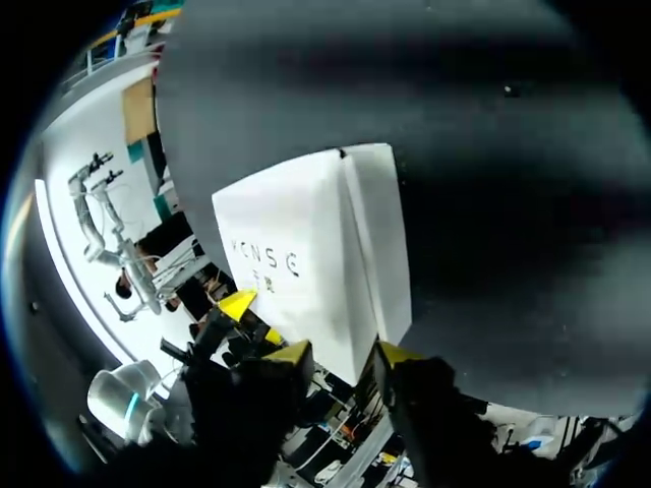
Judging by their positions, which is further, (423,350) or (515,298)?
(423,350)

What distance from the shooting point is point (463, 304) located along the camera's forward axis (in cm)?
13.1

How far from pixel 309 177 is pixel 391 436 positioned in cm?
105.3

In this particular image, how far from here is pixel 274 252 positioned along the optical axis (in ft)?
0.47

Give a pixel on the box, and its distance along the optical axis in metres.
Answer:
(306,255), 0.118 metres

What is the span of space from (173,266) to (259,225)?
197.3cm

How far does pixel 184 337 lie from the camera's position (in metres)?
2.40

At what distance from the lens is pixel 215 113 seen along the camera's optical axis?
0.599ft

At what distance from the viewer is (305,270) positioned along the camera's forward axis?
0.407 ft

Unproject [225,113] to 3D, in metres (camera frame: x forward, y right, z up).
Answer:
(0.172, -0.129, 0.165)

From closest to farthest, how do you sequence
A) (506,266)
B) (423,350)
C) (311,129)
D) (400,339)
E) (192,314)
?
1. (506,266)
2. (311,129)
3. (400,339)
4. (423,350)
5. (192,314)

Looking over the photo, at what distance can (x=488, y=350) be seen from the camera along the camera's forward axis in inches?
5.25

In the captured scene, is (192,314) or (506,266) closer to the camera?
(506,266)

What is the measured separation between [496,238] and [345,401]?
1548mm

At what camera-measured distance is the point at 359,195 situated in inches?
3.64

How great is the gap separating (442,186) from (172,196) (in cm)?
278.7

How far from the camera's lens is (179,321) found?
7.792ft

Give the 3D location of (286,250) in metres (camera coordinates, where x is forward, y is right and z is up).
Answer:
(0.130, -0.034, 0.006)
